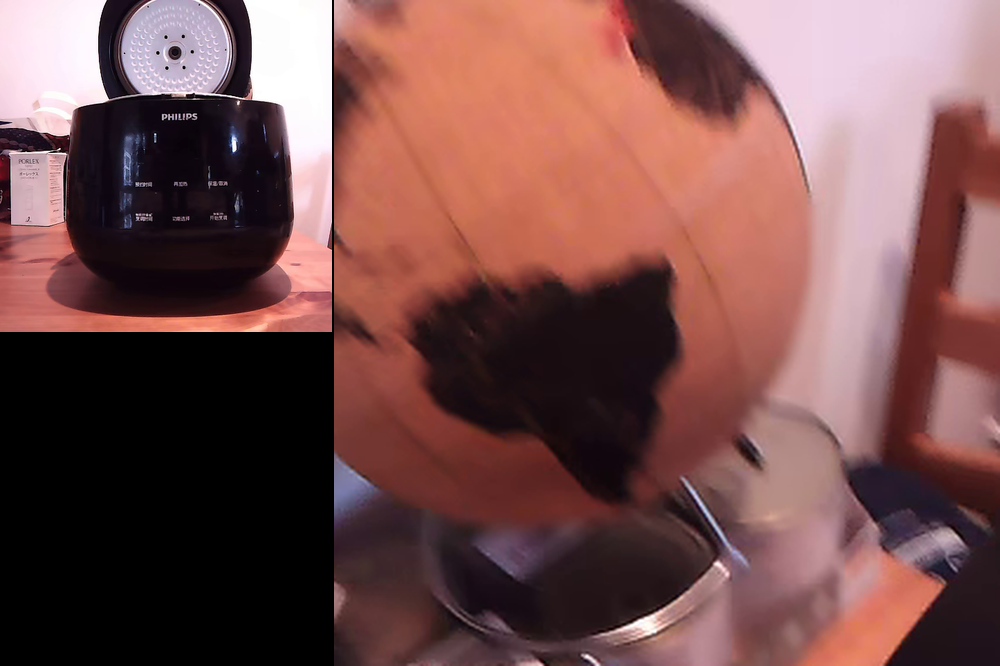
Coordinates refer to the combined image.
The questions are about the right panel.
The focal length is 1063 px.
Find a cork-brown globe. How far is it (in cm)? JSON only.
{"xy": [523, 234], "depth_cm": 34.8}
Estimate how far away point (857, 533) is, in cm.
60.3
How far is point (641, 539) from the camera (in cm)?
56.2
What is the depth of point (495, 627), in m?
0.533
